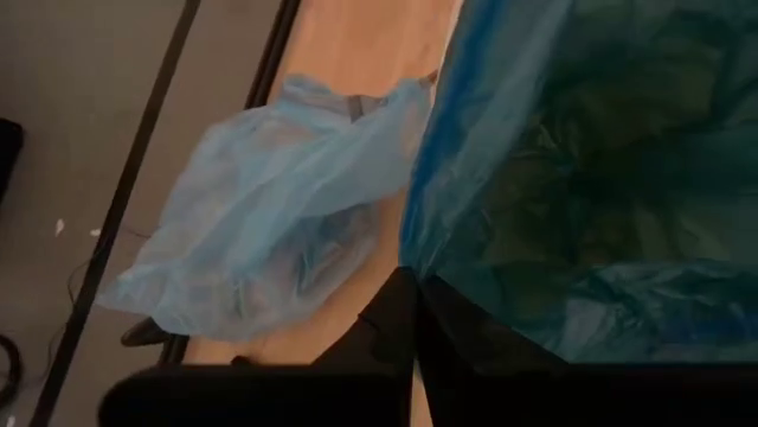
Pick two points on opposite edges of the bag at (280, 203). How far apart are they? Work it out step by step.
Physical span ≈ 23.3 cm
Opposite edges: (197, 149), (363, 258)
Span in the image = √((363 − 197)² + (258 − 149)²) = 199 px
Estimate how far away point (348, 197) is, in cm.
38.7
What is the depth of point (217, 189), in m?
0.410
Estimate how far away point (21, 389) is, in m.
1.466
